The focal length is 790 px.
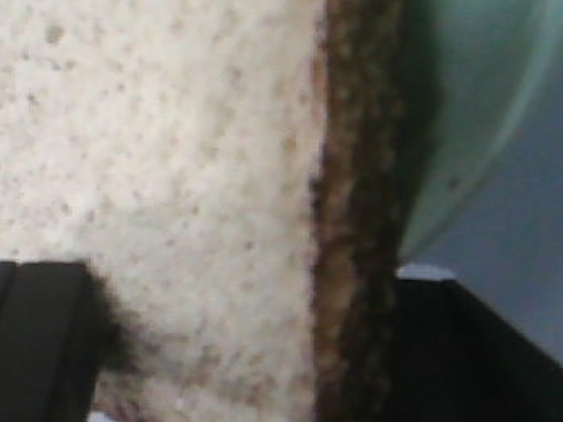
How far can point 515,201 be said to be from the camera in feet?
0.377

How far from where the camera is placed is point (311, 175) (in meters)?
0.086

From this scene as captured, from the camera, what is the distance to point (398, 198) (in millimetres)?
97

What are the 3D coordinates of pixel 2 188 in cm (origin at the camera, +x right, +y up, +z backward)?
(-4.3, 0.3, -12.1)

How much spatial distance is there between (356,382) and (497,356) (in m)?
0.016

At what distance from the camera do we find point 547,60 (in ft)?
0.323

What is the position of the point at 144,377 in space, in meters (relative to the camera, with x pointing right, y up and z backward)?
(-0.019, -0.023, -0.111)

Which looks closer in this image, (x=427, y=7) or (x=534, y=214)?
(x=427, y=7)

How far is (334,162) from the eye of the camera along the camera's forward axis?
86 millimetres

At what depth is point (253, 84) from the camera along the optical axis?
8.7 cm

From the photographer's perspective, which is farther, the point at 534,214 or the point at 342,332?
the point at 534,214

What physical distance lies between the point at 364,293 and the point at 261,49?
0.030 m

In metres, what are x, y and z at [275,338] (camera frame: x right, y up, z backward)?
(-0.001, -0.015, -0.094)

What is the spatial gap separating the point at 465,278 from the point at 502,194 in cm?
1.7

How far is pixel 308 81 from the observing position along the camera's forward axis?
83mm

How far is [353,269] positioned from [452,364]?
0.055ft

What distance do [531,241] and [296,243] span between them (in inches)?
1.73

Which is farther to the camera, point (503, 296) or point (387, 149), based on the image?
point (503, 296)

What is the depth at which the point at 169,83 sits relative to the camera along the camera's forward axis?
95 mm

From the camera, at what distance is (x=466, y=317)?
0.335 ft
